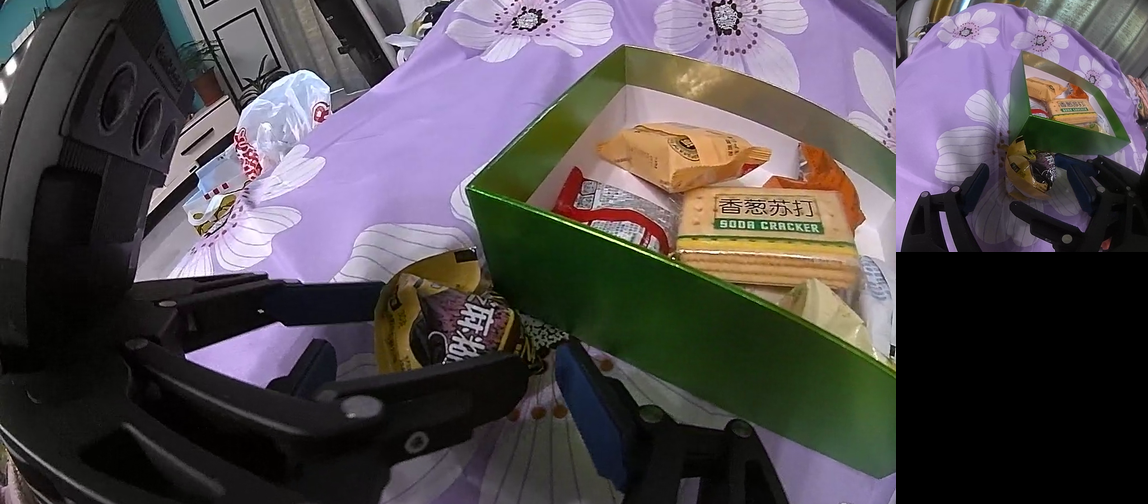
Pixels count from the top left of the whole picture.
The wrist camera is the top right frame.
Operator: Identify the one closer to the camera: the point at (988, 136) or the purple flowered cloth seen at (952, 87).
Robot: Looks like the point at (988, 136).
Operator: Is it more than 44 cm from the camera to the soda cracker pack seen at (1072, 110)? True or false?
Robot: False.
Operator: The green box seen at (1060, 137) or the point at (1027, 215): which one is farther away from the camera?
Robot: the green box seen at (1060, 137)
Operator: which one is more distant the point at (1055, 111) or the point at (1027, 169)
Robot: That's the point at (1055, 111).
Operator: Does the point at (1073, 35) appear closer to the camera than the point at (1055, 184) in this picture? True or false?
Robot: False.
